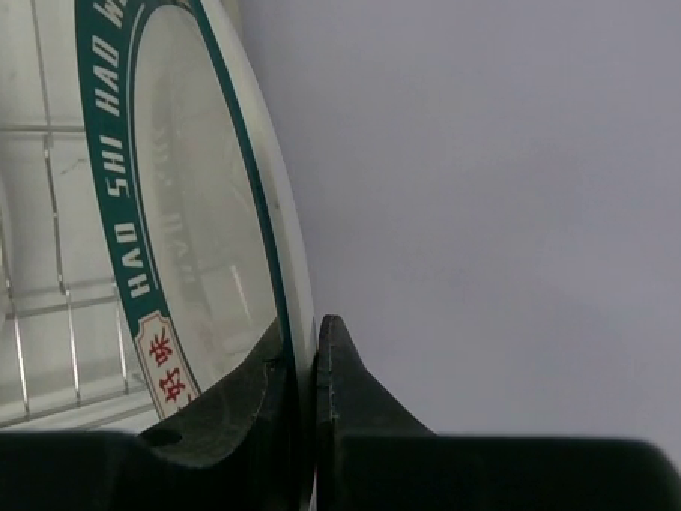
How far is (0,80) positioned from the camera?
344mm

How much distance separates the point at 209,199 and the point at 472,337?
24.8 cm

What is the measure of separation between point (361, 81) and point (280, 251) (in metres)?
0.328

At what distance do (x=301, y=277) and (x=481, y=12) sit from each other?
0.281m

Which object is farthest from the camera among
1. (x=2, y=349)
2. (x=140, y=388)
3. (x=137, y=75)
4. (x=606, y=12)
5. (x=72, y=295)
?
(x=140, y=388)

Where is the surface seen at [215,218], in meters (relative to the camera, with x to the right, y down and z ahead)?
(-0.039, -0.012, 0.185)

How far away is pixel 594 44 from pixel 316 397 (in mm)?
273

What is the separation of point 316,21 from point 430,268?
0.201 m

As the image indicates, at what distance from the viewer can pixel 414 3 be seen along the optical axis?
370 millimetres

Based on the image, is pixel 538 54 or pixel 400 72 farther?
pixel 400 72

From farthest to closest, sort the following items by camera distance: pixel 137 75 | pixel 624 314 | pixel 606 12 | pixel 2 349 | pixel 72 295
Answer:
pixel 72 295 → pixel 2 349 → pixel 624 314 → pixel 606 12 → pixel 137 75

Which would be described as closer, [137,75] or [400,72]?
[137,75]

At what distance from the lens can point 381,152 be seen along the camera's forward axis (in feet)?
1.354

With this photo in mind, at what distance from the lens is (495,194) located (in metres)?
0.355

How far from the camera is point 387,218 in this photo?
420 millimetres

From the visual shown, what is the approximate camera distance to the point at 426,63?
0.373m

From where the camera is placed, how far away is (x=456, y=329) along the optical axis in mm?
394

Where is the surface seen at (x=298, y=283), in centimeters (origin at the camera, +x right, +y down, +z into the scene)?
(-0.8, 0.5, 11.1)

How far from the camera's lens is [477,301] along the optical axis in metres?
0.378

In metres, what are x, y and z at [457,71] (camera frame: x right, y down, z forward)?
(0.071, -0.111, 0.357)

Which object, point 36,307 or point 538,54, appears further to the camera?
point 36,307

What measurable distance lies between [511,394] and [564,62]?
0.653ft

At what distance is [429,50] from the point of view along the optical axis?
0.369m
